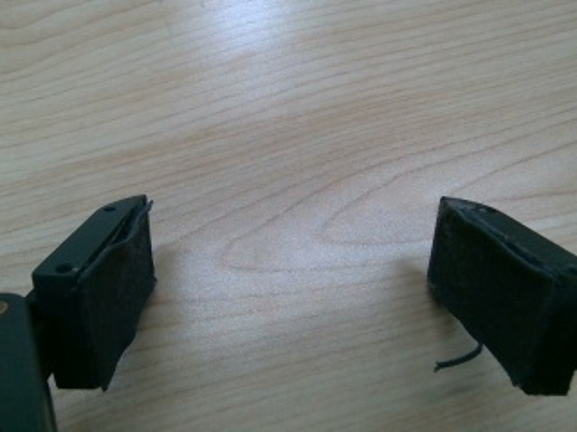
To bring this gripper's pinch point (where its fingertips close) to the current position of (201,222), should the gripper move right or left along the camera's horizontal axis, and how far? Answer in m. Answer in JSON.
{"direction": "left", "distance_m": 0.025}

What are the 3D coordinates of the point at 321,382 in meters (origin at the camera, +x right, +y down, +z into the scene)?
(0.008, 0.041, 0.097)

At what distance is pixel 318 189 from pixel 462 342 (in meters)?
0.057

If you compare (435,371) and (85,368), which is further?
(435,371)

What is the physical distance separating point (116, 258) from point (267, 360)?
0.159 feet

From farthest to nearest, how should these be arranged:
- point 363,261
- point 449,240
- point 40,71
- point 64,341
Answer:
point 40,71
point 363,261
point 449,240
point 64,341

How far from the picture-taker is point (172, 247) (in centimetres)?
11.1

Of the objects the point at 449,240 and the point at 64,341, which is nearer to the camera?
the point at 64,341

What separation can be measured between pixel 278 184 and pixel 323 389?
0.060 m

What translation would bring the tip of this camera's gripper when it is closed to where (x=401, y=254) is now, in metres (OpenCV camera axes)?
(0.033, 0.004, 0.001)

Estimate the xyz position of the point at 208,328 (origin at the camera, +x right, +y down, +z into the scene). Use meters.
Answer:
(-0.021, 0.030, 0.101)

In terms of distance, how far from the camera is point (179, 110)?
133 millimetres

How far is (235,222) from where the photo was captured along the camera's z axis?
0.116 meters

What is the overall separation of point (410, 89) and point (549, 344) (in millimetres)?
102

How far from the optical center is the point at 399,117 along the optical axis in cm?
13.8

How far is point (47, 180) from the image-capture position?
11.8 cm

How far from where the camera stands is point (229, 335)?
0.101 meters

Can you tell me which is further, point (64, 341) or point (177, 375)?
point (177, 375)

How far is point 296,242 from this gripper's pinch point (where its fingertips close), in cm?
0.3

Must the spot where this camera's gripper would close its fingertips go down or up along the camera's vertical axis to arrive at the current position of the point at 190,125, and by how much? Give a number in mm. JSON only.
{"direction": "up", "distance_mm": 39}

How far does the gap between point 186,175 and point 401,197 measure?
0.220 ft

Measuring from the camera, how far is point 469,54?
0.506 ft

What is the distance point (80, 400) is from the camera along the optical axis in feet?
0.287

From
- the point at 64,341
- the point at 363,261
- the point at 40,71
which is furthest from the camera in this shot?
the point at 40,71

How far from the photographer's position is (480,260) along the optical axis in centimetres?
7.9

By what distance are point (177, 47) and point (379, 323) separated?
122mm

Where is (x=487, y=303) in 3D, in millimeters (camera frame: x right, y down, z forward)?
(38, 17, 78)
